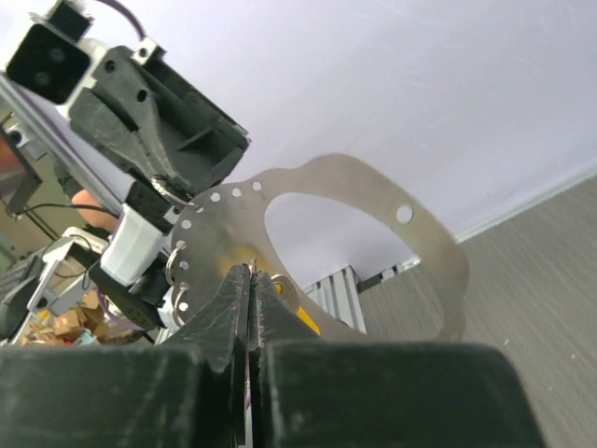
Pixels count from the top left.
Q: How far does the point at (523, 70) lie from the point of view of this shot? (Unit: centimeters) Number only.
A: 67.0
Q: Distance of the point at (521, 114) from camera < 40 cm? Yes or no?
A: no
Q: The point at (124, 415) or the point at (159, 288), farther from camera?
A: point at (159, 288)
Q: the point at (411, 284) further from lens than the point at (475, 300)
Yes or no?
A: yes
Q: Say the depth of the point at (133, 276). (Unit: centimeters) Number only.
A: 51.2
